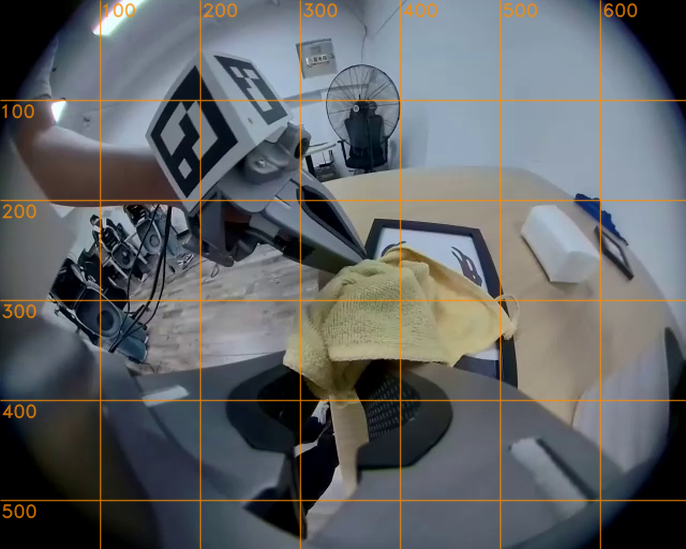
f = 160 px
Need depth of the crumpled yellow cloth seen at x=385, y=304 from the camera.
About 8.4 centimeters
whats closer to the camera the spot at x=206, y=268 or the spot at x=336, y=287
The spot at x=336, y=287
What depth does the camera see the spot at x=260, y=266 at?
About 141.1 centimeters
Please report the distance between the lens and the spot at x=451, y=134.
About 84.2 centimeters
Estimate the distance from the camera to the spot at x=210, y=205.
About 7.0 centimeters
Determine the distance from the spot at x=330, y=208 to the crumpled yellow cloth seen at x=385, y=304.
About 10.8 centimeters
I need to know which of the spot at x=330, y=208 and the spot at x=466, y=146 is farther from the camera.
The spot at x=466, y=146
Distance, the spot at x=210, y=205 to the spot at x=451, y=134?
About 149.3 centimeters
